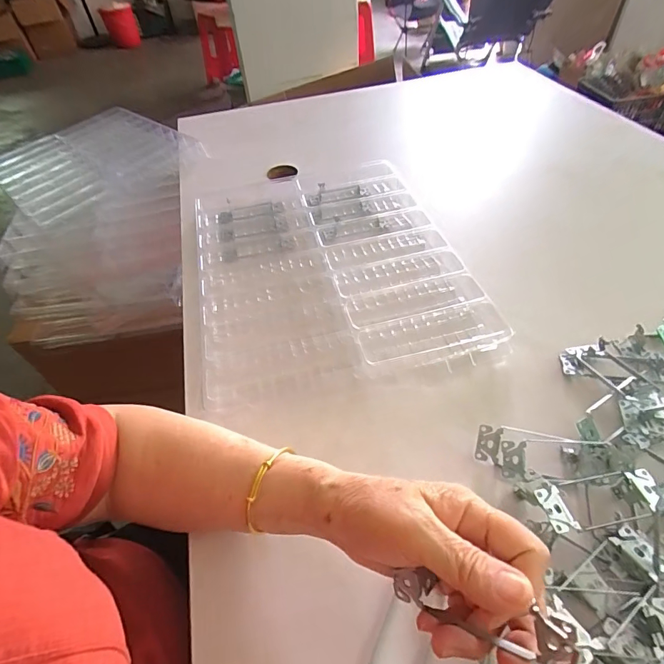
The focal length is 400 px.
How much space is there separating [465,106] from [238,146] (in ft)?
1.960

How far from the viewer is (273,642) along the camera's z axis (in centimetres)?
29.9

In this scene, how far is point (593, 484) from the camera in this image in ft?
1.158

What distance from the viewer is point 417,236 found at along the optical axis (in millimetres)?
593

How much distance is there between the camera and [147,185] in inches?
31.30

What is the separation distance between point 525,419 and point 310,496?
0.245 meters

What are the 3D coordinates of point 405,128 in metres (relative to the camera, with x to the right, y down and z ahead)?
(0.201, -0.554, 1.094)

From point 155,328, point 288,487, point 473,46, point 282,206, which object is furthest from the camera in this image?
point 473,46

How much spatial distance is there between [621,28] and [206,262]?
2603 millimetres

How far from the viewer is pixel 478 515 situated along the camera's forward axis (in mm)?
234

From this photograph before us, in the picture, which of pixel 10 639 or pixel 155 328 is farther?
pixel 155 328

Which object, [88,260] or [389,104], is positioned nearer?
[88,260]

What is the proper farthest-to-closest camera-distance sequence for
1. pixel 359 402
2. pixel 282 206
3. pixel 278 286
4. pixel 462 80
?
pixel 462 80 > pixel 282 206 > pixel 278 286 > pixel 359 402

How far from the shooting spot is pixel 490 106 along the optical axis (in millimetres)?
1049

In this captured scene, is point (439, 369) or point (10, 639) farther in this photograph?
point (439, 369)

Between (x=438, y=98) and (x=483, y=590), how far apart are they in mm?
1134

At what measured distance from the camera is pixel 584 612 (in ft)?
0.931

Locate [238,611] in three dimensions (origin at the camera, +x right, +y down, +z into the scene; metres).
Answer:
(-0.072, 0.216, 0.311)

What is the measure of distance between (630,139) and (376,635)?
79.7 cm

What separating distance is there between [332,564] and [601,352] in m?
0.349

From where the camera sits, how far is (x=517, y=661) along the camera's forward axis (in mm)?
214

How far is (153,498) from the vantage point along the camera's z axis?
1.012 feet

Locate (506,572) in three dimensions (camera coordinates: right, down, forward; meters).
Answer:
(0.090, 0.124, 0.207)
